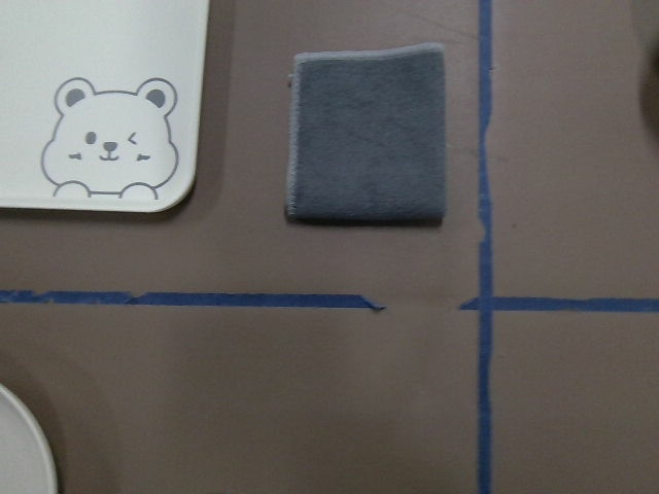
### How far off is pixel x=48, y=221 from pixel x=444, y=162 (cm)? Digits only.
31.1

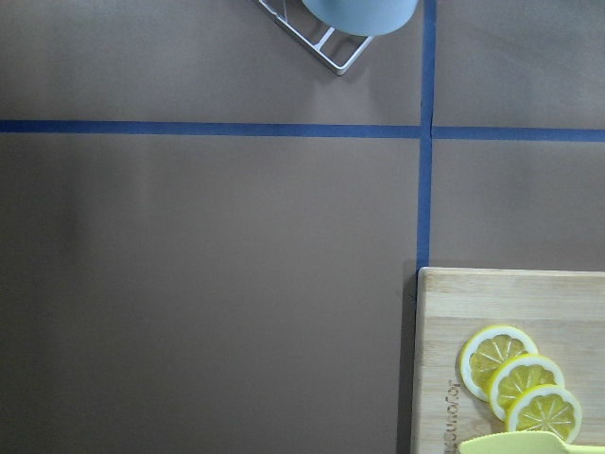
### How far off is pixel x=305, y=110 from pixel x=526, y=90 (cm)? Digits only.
17.3

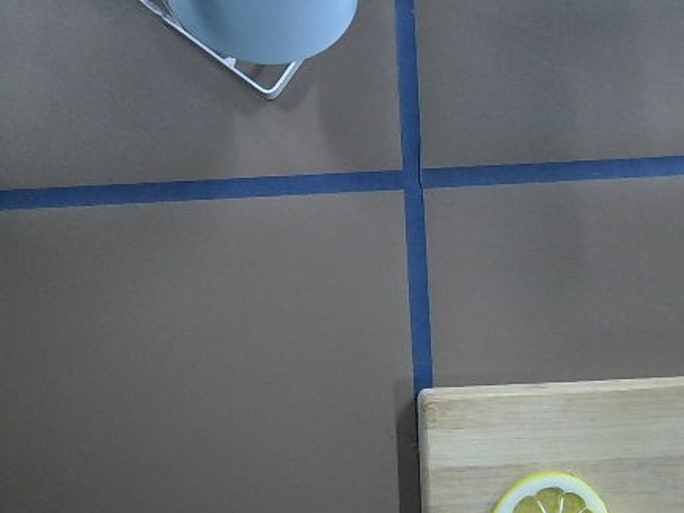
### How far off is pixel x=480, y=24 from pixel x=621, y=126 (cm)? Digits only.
8.9

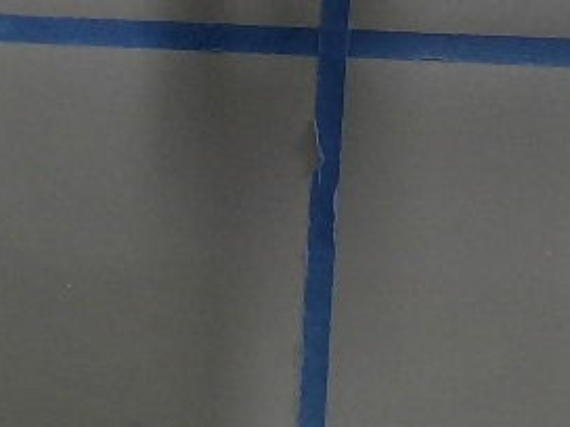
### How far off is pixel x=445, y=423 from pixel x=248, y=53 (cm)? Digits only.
14.7

